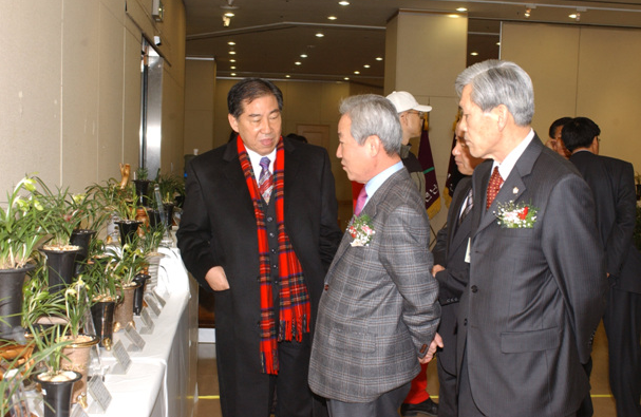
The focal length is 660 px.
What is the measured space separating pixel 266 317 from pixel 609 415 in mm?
2837

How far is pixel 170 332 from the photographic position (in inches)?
101

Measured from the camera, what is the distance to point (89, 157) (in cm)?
377

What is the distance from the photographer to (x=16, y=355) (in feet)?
4.89

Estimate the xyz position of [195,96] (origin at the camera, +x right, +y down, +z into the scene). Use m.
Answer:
(-3.15, -2.83, 16.67)

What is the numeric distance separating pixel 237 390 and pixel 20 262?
1175mm

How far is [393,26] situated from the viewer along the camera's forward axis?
10.3 m

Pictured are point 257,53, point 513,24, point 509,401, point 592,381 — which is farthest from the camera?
point 257,53

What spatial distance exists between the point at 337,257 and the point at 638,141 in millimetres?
9685

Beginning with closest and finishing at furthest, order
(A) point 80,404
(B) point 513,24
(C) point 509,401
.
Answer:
(A) point 80,404 < (C) point 509,401 < (B) point 513,24

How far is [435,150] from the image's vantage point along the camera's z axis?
9888 millimetres

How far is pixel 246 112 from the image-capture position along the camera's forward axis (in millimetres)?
2613

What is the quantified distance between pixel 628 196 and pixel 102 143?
3.25 meters

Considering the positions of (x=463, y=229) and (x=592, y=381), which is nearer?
(x=463, y=229)

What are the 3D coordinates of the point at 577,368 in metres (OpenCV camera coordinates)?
(0.82, 0.51, 2.10)

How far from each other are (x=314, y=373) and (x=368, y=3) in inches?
324

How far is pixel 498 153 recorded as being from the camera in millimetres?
2140

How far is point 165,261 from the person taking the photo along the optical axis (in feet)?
11.6

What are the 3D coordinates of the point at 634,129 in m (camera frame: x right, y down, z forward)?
(5.00, -1.26, 10.52)

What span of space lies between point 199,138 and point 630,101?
10.4m

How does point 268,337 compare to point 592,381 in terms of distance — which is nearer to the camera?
point 268,337

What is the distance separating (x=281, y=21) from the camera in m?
11.5

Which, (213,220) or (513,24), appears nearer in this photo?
(213,220)
